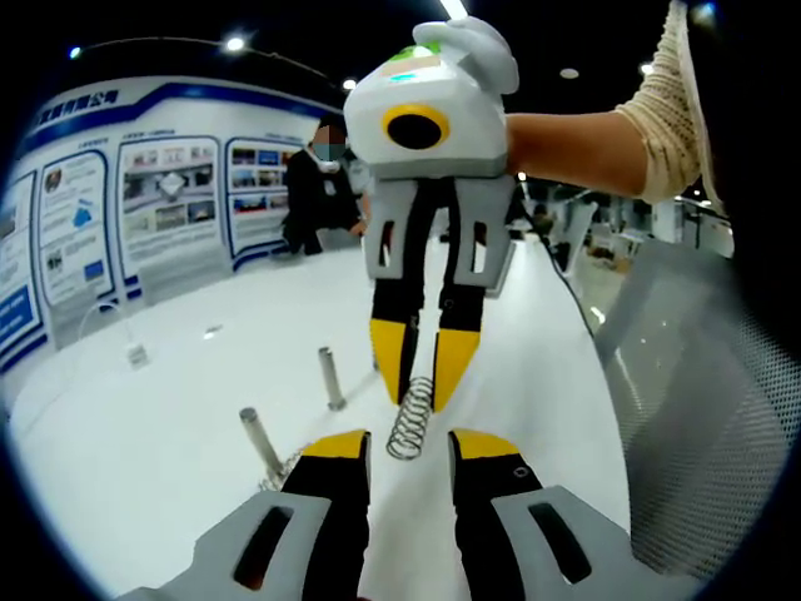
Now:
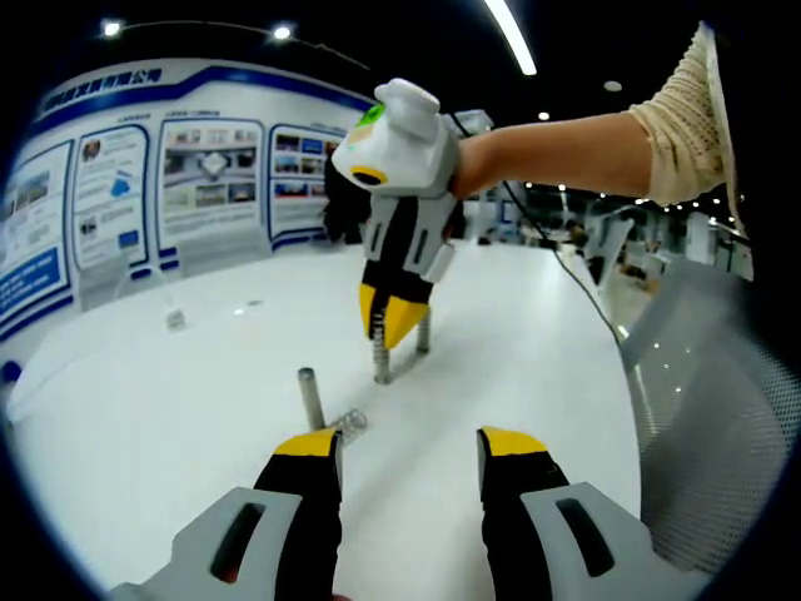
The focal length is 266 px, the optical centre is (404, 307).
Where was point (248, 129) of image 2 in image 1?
[204, 146]
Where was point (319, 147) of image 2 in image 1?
[276, 158]
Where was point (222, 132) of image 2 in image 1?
[178, 150]
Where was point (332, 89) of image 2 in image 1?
[286, 98]
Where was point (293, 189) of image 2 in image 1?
[252, 203]
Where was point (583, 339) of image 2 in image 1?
[555, 334]
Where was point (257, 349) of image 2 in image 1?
[216, 381]
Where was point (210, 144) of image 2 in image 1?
[167, 164]
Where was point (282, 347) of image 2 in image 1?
[240, 376]
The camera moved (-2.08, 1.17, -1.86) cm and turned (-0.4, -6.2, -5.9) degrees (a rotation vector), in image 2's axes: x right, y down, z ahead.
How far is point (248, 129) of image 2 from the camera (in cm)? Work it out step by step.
Match in image 1: (204, 146)
Lens distortion: too large to triangulate
Depth by eye ≈ 154.5 cm
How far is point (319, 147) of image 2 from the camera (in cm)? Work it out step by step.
Match in image 1: (276, 158)
Lens distortion: too large to triangulate
Depth by eye ≈ 216.9 cm
